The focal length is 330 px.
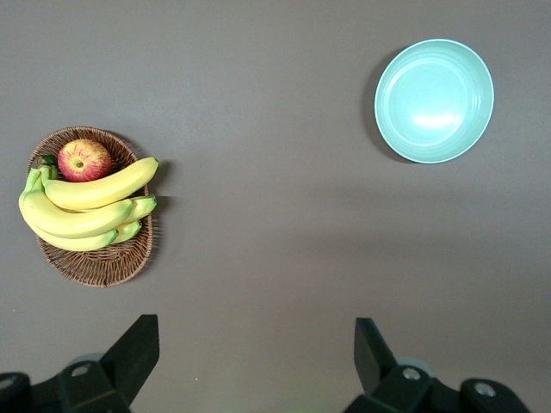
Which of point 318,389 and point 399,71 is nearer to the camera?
point 399,71

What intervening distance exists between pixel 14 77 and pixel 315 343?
0.713 metres

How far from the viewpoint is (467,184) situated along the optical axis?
597 millimetres

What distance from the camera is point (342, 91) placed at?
56.6 centimetres

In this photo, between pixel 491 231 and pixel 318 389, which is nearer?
pixel 491 231

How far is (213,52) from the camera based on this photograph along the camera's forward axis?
55.1 centimetres

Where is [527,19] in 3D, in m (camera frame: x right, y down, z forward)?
(0.412, -0.316, 0.549)

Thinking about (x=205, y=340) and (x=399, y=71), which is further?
(x=205, y=340)

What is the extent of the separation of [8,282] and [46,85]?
37.1cm

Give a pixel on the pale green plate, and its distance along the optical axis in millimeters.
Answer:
(433, 101), 566 millimeters

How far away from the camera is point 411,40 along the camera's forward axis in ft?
1.811

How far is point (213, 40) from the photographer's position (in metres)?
0.548

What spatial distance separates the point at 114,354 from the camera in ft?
0.378

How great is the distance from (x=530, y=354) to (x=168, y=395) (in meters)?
0.728

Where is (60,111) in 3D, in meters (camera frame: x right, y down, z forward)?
(-0.372, -0.169, 0.565)

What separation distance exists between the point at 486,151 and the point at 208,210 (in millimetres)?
506

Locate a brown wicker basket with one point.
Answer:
[102,263]

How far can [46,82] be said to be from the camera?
556 millimetres

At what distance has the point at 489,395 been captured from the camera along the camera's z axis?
0.304 feet
